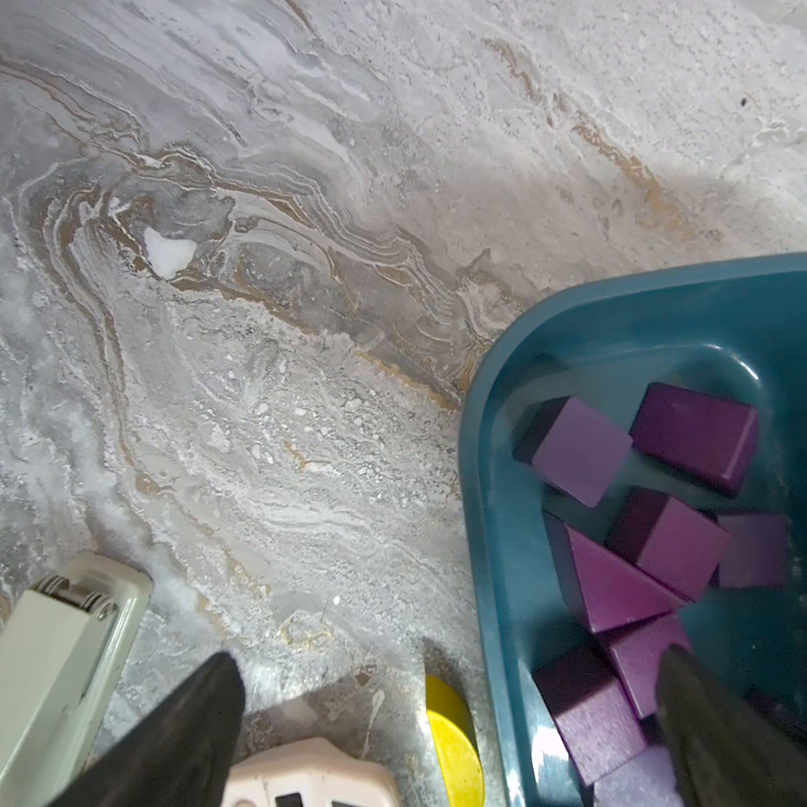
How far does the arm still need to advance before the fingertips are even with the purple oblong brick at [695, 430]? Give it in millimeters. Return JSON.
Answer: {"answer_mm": 102}
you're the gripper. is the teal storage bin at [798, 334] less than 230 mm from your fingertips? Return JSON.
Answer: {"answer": true}
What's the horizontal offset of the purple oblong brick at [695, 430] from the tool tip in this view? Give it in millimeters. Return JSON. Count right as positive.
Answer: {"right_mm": 102}
